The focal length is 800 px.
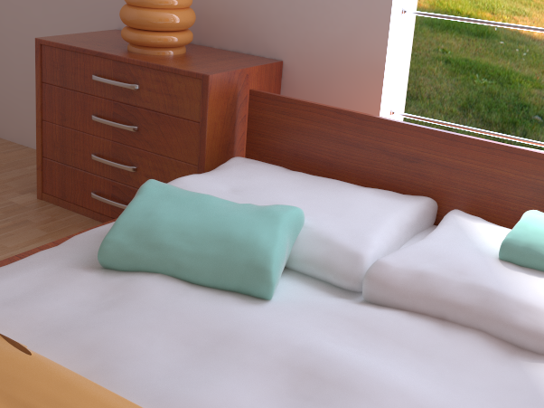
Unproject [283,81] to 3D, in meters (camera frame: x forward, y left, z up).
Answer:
(2.79, -0.04, 0.43)

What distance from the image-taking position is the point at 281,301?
175 cm

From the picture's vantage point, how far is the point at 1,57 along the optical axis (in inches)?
143

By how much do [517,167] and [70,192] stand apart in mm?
1625

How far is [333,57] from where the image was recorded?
2.65 meters

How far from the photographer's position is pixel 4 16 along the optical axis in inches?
140

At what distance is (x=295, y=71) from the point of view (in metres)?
2.75

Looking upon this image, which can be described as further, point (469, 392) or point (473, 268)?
point (473, 268)

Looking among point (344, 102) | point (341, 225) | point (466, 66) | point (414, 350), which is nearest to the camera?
point (414, 350)

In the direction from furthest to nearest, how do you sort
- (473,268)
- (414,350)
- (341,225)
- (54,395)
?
(341,225) > (473,268) > (414,350) > (54,395)

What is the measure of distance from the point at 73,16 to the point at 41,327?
2033 millimetres

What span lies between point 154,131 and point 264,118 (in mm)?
377

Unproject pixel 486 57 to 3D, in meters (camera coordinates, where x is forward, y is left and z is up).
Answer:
(4.39, -1.18, 0.81)

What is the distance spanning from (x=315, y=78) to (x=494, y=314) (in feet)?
4.18

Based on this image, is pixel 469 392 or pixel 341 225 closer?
pixel 469 392

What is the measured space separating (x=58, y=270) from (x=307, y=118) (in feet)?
3.23

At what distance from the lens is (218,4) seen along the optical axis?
2.87 metres

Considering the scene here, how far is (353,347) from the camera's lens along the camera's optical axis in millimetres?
1604

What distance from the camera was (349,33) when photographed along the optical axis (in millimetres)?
2595

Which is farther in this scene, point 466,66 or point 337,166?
point 466,66

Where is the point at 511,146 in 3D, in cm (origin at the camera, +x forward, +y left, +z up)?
(213, -64, 15)

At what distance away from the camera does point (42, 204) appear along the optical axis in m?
3.02

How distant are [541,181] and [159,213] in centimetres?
100
